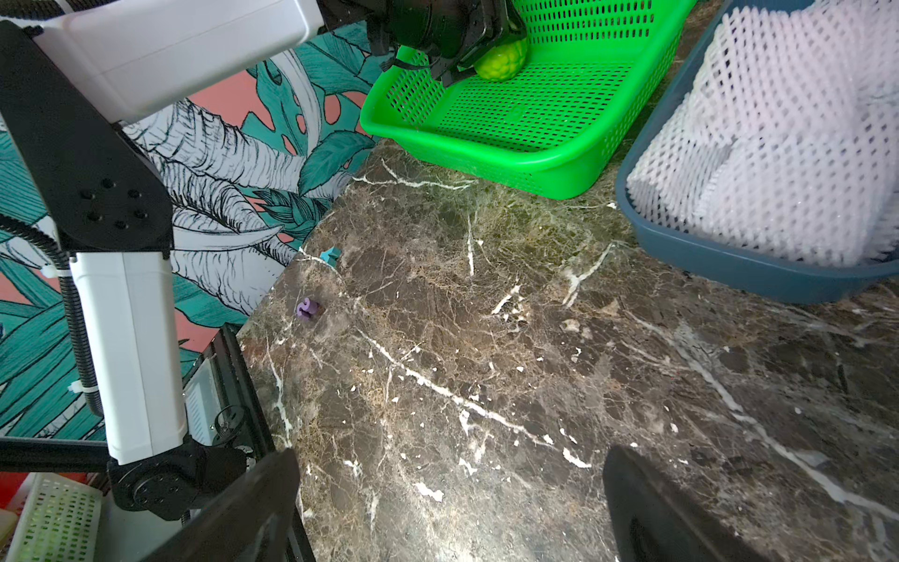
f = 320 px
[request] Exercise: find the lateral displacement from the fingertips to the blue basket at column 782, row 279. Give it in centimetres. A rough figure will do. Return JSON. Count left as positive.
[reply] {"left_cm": -20}
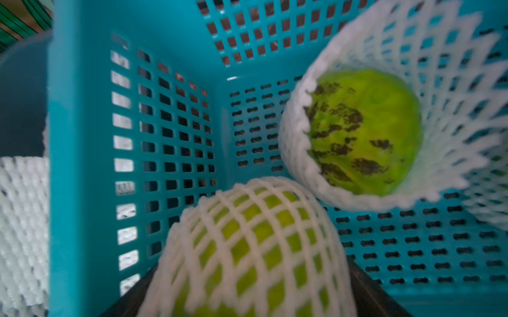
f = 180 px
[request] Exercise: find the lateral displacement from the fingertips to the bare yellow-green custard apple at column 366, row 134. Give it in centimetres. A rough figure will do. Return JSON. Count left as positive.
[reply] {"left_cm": -5}
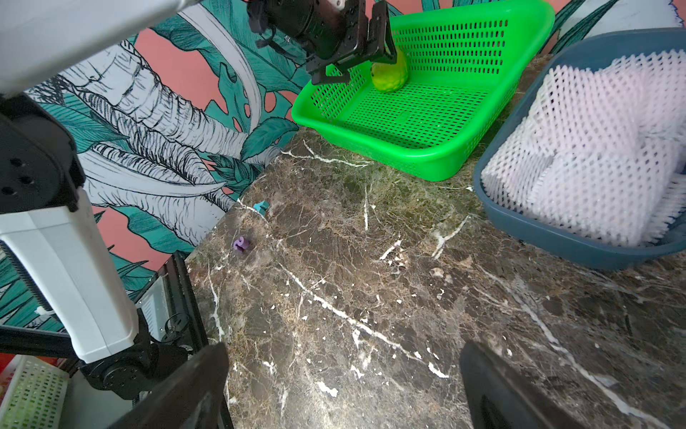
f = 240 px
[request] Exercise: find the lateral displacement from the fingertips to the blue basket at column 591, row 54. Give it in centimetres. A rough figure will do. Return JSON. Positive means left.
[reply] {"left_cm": -29}
